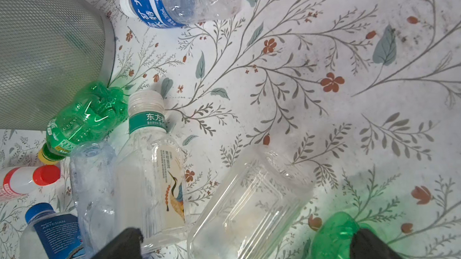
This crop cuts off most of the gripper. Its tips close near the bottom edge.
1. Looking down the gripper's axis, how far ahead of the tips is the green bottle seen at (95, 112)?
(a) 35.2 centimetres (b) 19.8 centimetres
(b) 19.8 centimetres
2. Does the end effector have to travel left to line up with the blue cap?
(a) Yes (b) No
(a) Yes
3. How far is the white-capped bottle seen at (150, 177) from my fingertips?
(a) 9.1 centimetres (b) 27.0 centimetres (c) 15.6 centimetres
(c) 15.6 centimetres
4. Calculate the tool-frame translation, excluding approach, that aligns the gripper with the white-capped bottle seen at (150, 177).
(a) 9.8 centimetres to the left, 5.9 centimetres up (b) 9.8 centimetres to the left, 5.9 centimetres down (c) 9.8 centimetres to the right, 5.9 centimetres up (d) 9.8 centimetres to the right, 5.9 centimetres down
(b) 9.8 centimetres to the left, 5.9 centimetres down
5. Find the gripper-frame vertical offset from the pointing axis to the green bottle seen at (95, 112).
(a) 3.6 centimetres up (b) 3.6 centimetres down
(b) 3.6 centimetres down
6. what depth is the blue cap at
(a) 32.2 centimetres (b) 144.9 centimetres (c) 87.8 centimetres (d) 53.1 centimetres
(a) 32.2 centimetres
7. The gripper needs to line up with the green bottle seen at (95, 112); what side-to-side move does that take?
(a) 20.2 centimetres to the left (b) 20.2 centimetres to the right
(a) 20.2 centimetres to the left
